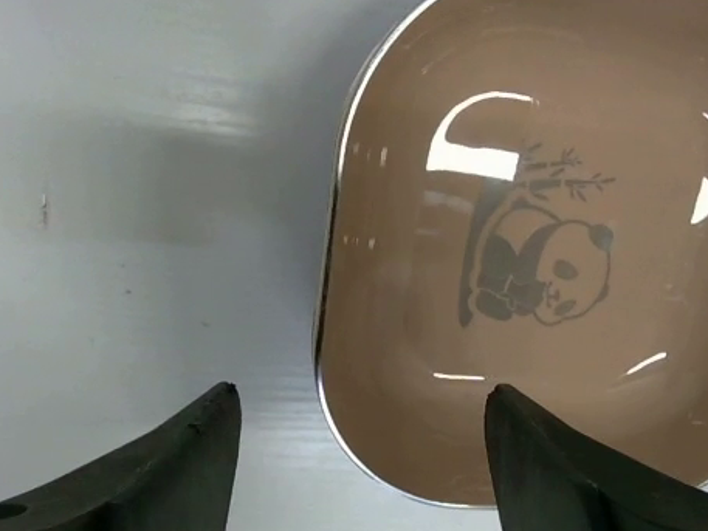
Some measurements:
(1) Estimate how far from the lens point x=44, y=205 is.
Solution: The camera is 180 mm from point x=44, y=205.
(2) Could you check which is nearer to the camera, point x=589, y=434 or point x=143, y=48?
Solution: Should be point x=143, y=48.
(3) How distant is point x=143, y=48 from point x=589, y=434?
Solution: That's roughly 183 mm.
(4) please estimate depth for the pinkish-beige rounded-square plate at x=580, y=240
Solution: Looks like 190 mm.
